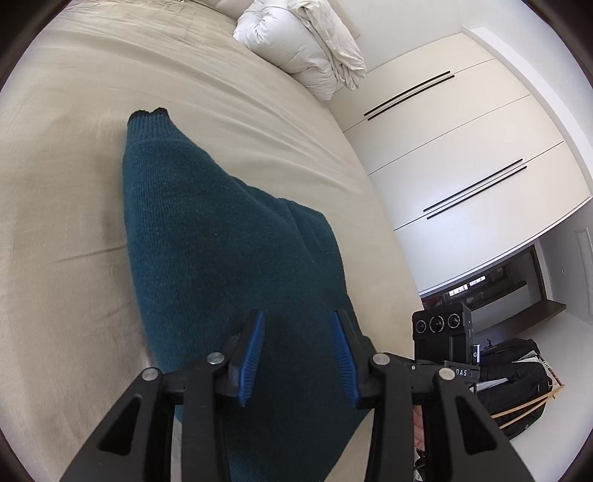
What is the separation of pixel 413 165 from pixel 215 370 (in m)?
1.831

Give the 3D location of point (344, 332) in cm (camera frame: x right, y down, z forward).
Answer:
(2.2, 3.6, 9.7)

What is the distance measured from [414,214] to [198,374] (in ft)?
5.670

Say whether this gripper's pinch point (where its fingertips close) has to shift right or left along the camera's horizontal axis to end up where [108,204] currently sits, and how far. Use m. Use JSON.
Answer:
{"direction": "left", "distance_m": 0.132}

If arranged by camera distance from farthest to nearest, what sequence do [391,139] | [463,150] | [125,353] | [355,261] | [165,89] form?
[391,139]
[463,150]
[355,261]
[165,89]
[125,353]

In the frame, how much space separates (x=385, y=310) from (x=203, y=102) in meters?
0.599

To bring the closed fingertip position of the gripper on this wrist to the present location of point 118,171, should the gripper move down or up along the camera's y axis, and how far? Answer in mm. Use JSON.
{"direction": "up", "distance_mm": 100}

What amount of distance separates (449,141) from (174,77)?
1795 mm

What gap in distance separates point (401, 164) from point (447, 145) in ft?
1.396

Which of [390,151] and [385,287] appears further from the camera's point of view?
[390,151]

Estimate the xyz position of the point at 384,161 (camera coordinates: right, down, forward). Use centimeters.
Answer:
(70.4, -74.1, 162.6)

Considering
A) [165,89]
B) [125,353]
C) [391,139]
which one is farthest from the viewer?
[391,139]

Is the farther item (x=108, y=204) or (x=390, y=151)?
(x=390, y=151)

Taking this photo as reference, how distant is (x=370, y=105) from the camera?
65.09 inches

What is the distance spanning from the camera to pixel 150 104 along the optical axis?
207 mm

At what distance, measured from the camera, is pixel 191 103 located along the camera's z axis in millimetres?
276

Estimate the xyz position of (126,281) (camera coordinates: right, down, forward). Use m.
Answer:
(-0.108, 0.017, 0.113)

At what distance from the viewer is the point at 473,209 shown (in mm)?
1217

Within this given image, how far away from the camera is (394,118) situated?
5.046 feet

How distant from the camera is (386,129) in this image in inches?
62.76

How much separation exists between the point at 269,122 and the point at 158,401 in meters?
0.528

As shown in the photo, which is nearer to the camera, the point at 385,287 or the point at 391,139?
the point at 385,287

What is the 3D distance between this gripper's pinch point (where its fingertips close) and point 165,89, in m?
0.367

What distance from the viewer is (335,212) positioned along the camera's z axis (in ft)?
1.706

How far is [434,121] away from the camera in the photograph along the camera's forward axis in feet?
4.384

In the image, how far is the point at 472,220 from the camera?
122.5 cm

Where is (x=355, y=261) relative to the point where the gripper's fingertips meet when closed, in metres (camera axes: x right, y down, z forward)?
(0.135, -0.018, 0.374)
